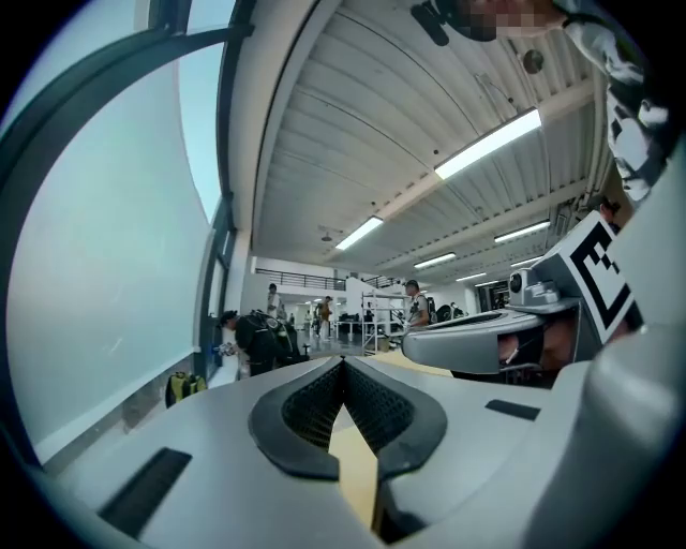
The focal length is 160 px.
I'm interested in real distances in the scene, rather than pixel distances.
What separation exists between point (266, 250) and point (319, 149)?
2.858 metres

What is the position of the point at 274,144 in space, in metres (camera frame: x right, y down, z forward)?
(-0.703, -1.427, 1.361)

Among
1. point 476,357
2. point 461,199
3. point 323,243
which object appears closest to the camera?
point 476,357

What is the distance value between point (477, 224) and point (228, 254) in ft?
15.243

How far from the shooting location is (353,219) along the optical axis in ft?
9.088

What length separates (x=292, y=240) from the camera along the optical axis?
3493mm

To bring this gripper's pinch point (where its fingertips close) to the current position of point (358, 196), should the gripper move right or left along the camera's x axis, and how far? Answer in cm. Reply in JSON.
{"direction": "right", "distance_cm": 24.7}

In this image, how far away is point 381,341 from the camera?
4.260 meters

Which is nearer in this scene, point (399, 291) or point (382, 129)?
point (382, 129)

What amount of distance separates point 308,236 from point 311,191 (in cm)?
130.3

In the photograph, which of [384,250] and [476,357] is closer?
[476,357]

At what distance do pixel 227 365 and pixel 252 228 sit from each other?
229.3cm

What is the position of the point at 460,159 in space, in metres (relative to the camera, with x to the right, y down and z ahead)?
(1.130, -1.128, 1.120)

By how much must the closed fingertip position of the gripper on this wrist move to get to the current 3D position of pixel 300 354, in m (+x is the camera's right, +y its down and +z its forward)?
(-0.811, 1.469, 2.888)

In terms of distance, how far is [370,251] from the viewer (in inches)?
160.77

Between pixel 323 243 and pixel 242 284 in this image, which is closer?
pixel 242 284

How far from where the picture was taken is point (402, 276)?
471.8 cm

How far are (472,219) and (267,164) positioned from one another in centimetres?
349.7

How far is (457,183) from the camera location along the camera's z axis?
179.4 cm

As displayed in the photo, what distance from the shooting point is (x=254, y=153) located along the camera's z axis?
1210 millimetres

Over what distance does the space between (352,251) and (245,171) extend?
3.017 m

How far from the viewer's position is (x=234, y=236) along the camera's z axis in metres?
2.384

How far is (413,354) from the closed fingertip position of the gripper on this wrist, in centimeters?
5.1

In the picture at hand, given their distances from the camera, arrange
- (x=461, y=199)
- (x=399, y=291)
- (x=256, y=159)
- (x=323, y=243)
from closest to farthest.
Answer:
1. (x=256, y=159)
2. (x=461, y=199)
3. (x=323, y=243)
4. (x=399, y=291)

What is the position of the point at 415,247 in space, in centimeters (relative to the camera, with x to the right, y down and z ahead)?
(187.2, -78.0, 383.0)

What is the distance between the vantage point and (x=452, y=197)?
2.076 m

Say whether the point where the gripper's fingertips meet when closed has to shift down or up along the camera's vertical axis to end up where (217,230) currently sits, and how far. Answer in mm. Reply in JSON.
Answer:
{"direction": "up", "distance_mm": 579}
